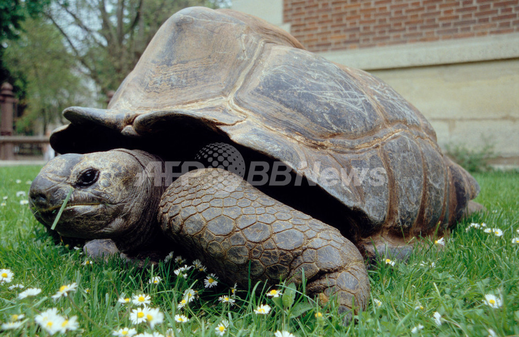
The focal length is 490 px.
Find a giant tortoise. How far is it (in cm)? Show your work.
Pixel: (260, 129)
Endpoints: (51, 138), (478, 188)
Size in the image = sqrt((478 - 51)**2 + (188 - 138)**2) = 430 px
Physical size ~ 82.0 cm
Distance from the camera = focal length * physical size / size in the image = 490 * 82.0 / 430 = 93.4 cm
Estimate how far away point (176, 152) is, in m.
1.019
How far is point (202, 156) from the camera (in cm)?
95.9
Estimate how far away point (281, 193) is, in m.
0.925
